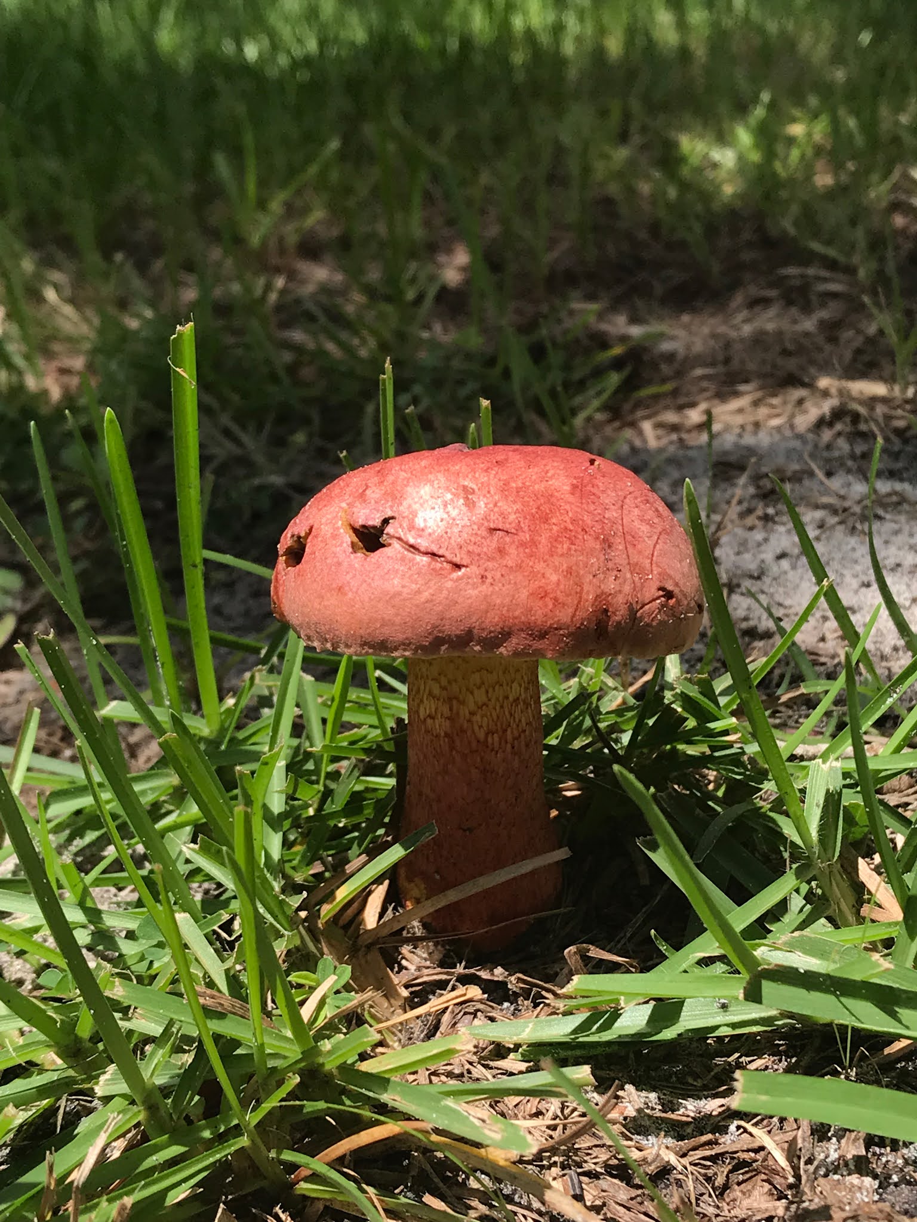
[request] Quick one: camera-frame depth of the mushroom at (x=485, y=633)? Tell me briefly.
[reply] It's roughly 20.7 centimetres from the lens.
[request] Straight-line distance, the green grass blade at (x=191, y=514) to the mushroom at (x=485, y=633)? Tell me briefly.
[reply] That's roughly 8.0 centimetres.
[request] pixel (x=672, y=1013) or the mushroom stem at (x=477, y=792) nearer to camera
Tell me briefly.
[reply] It looks like pixel (x=672, y=1013) is nearer.
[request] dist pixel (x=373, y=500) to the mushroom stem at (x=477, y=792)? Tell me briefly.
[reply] approx 6.2 centimetres
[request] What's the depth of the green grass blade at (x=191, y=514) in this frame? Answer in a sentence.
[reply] The camera is 25.6 centimetres from the green grass blade at (x=191, y=514).
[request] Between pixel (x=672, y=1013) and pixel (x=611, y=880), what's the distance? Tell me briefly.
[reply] About 5.1 centimetres, straight-line.
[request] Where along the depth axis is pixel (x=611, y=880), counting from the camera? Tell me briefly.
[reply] The depth is 25.5 centimetres.
